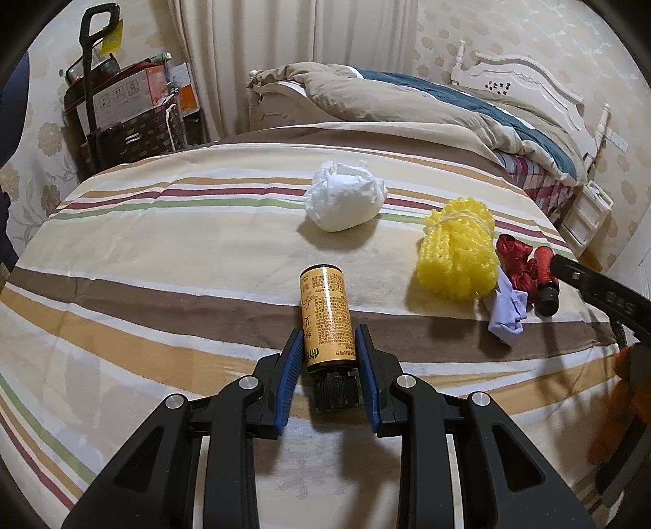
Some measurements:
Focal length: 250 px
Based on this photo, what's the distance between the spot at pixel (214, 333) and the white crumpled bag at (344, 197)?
~115 mm
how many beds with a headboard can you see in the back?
just one
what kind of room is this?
a bedroom
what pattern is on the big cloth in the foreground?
It has multicoloured stripes on a cream background.
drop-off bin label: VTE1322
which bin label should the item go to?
It should go to the bin labelled VTE1322.
